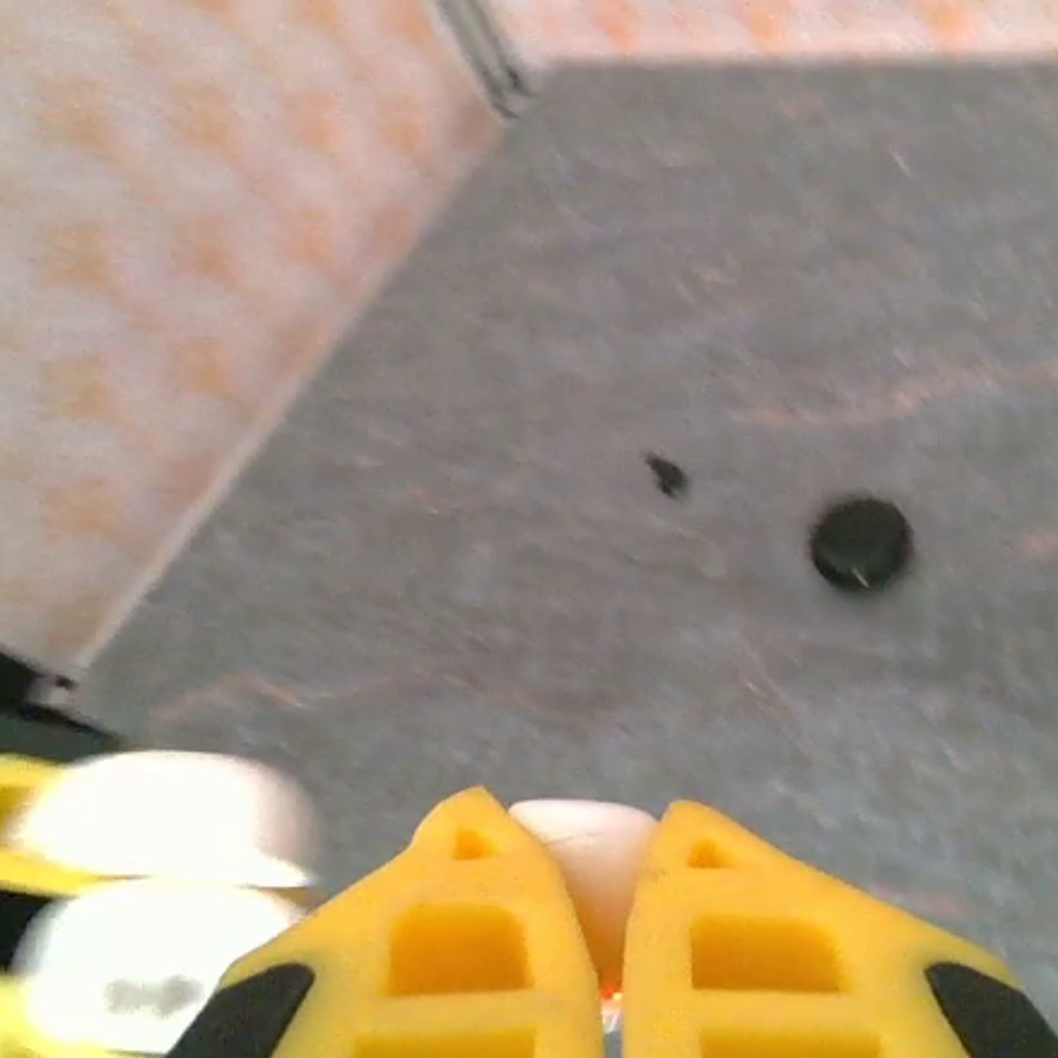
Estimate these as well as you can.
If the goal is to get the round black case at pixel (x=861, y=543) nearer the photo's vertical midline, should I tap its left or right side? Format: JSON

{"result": "right"}

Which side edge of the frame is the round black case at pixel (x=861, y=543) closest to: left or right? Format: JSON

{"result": "right"}

